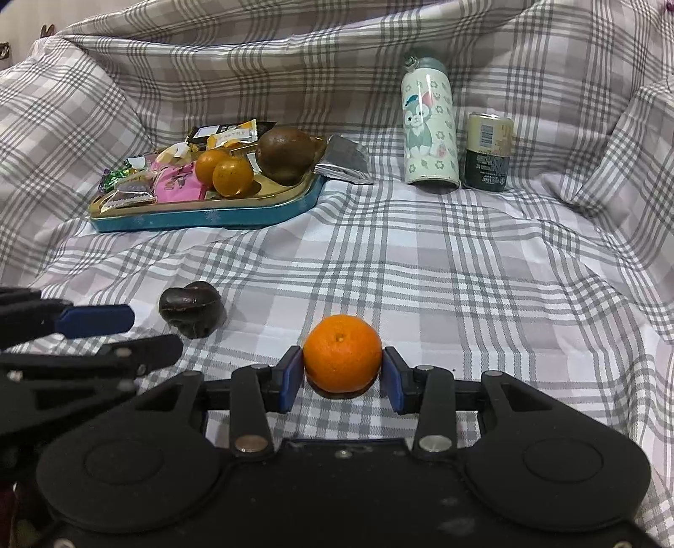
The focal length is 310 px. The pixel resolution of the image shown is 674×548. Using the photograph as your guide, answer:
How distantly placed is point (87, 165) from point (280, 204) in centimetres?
33.8

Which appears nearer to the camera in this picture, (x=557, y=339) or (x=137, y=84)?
(x=557, y=339)

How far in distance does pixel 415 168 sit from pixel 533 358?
235 mm

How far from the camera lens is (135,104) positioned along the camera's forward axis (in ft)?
1.254

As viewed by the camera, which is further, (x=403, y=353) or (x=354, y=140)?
(x=354, y=140)

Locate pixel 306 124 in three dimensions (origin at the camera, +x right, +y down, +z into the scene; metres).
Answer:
(-0.059, -0.227, 0.425)

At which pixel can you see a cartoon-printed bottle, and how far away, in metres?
(430, 127), 0.313 metres

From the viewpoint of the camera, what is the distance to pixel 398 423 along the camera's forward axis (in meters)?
0.146

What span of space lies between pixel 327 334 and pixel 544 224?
0.250 metres

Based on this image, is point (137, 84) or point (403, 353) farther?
point (137, 84)

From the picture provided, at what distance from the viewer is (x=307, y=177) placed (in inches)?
11.68

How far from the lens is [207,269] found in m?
0.235

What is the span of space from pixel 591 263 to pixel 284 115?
43.8cm

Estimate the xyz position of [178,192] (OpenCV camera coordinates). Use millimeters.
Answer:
(-173, -88, 286)

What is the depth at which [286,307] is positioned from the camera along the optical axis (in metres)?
0.208

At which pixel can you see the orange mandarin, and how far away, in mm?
(342, 358), 126 mm

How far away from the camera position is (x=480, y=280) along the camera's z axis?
22.4 centimetres

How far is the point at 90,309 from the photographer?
0.439ft

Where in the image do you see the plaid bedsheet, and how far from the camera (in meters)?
(464, 261), 0.240 meters

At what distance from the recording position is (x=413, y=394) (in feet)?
0.309

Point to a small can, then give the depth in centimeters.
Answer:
(489, 152), 31.6 centimeters
